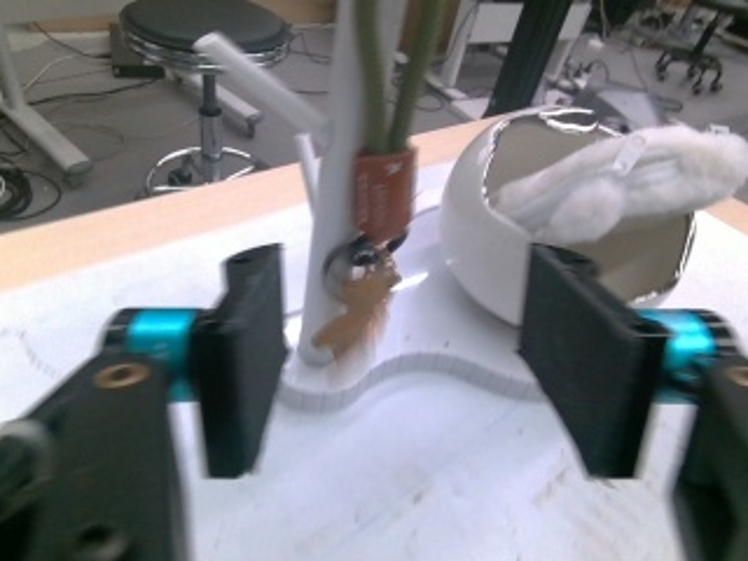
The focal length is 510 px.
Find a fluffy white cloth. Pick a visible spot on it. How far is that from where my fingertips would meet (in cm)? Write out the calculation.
Where the fingertips would meet: pixel (403, 314), depth: about 11.4 cm
Fluffy white cloth: pixel (658, 171), depth: about 21.0 cm
Forward = object depth - fingertip depth = 21.0 - 11.4 = 9.6 cm
Right of the fingertips: about 11.4 cm
Down from the fingertips: about -5.3 cm
Straight-line distance = sqrt(forward^2 + right^2 + down^2) = sqrt(9.6^2 + 11.4^2 + (-5.3)^2) = 15.8 cm
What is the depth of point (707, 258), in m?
0.416
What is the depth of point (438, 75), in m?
2.220
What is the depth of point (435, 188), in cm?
41.9
